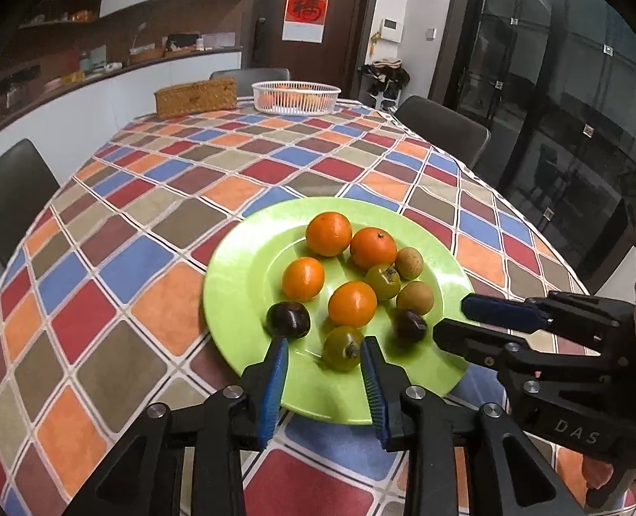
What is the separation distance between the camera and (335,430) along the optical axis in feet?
0.433

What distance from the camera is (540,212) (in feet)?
3.200

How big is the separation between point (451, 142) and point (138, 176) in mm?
687

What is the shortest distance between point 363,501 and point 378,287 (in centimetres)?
14.9

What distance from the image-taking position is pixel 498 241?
311 millimetres

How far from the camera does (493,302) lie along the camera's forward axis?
0.134m

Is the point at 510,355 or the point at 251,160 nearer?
the point at 510,355

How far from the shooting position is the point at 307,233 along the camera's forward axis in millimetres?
222

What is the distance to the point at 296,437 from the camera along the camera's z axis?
12.7cm

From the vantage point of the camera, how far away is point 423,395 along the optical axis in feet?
0.234

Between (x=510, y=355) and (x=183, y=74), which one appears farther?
(x=183, y=74)

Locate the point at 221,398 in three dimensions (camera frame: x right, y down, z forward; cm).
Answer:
(-3.2, 4.5, 7.3)

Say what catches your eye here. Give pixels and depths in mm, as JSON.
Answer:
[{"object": "green plate", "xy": [242, 286], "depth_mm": 188}, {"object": "wicker box", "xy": [195, 97], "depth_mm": 609}, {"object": "white basket", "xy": [296, 97], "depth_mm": 603}, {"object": "green tomato", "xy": [343, 348], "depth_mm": 149}]

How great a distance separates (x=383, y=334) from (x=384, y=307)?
0.081ft

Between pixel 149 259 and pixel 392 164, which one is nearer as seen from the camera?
pixel 149 259

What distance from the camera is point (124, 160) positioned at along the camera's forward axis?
0.393m

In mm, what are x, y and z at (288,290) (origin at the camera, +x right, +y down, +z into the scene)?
(-21, 23, 183)

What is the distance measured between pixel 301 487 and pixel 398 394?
9.4 cm
